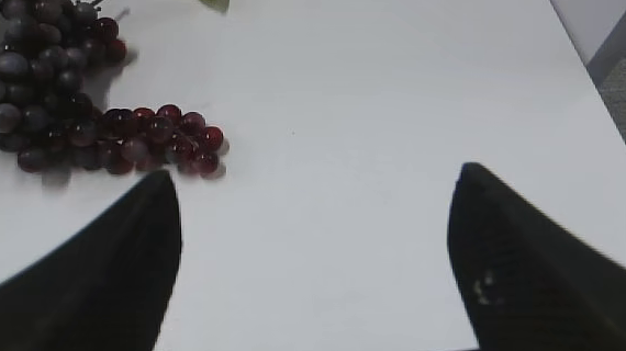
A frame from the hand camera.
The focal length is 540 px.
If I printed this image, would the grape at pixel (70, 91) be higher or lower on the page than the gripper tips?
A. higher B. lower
A
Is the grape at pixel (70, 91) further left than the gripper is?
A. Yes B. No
A
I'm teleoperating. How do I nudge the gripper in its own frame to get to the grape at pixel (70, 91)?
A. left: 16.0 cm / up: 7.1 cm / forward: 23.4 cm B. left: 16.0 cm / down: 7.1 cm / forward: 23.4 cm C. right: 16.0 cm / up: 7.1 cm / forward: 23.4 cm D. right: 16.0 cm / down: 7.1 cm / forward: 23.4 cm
B
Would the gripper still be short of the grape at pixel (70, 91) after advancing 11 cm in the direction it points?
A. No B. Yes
B
